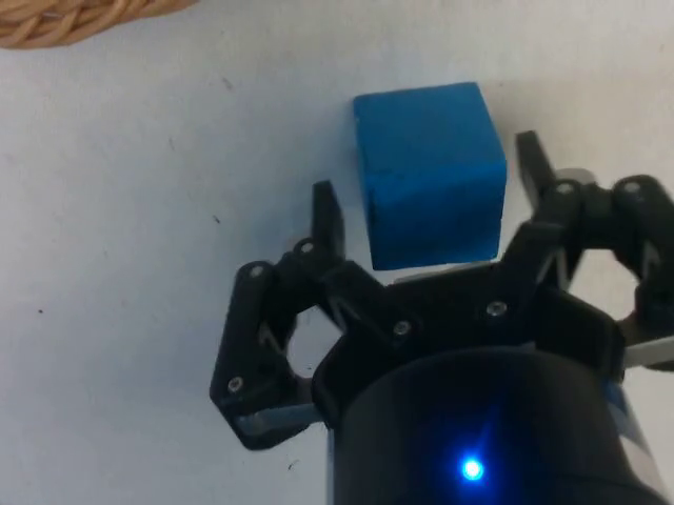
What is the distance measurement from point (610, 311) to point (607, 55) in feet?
0.538

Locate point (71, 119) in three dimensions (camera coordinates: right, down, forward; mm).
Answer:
(-104, -56, 250)

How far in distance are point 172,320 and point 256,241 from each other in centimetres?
7.5

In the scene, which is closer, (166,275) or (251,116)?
(251,116)

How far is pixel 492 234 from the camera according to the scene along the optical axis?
0.234m

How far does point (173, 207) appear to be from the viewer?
28.6cm

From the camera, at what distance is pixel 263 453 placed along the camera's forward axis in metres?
0.456

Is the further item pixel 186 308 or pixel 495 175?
pixel 186 308

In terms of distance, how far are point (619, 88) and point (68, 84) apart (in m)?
0.211

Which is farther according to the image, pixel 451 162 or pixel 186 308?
pixel 186 308

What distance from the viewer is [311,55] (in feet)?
0.774

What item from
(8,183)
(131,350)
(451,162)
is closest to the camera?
(451,162)

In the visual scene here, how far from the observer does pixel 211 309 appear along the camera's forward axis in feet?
1.109

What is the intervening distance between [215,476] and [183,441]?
0.183 ft

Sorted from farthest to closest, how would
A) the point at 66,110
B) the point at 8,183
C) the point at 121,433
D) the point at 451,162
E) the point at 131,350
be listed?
the point at 121,433, the point at 131,350, the point at 8,183, the point at 66,110, the point at 451,162

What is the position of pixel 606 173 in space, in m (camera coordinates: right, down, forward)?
(0.118, -0.040, 0.286)

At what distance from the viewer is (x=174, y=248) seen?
30.4 cm

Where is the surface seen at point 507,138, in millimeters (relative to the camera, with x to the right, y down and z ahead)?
(70, -53, 269)

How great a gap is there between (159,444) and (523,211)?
290 mm

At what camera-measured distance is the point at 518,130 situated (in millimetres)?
266

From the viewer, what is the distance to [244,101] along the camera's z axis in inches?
9.78

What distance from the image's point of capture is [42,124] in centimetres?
25.1

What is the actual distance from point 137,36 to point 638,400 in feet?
1.247
